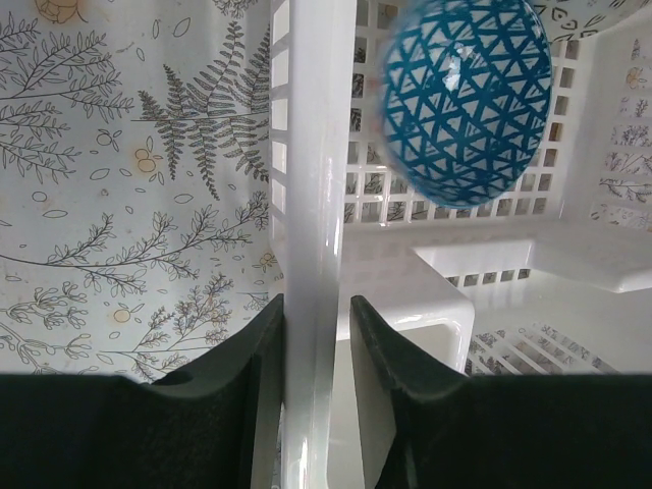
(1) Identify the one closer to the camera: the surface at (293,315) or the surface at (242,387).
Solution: the surface at (242,387)
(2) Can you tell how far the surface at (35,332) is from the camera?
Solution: 22.7 cm
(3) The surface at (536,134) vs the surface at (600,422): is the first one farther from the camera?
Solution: yep
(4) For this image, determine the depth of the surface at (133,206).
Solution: 22.6 cm
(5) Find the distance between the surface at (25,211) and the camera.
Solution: 20.8 cm
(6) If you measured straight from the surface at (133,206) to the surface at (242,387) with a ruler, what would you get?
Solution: 19.1 cm
